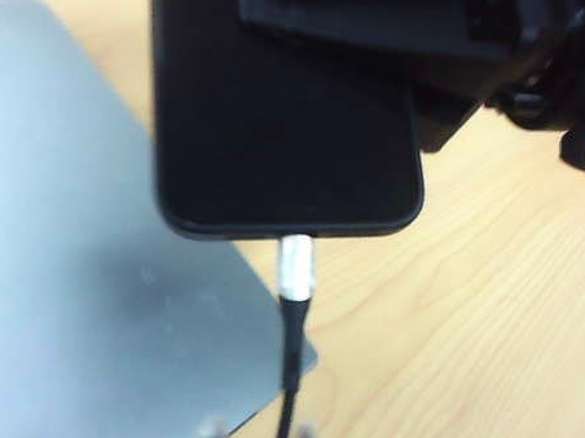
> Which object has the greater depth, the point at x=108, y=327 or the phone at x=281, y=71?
The point at x=108, y=327.
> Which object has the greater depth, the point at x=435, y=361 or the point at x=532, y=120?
The point at x=435, y=361.
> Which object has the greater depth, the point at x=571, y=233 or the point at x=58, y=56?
The point at x=571, y=233.
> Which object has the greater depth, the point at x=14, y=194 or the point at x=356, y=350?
The point at x=356, y=350.
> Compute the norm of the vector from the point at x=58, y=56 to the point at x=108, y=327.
5.6 in.
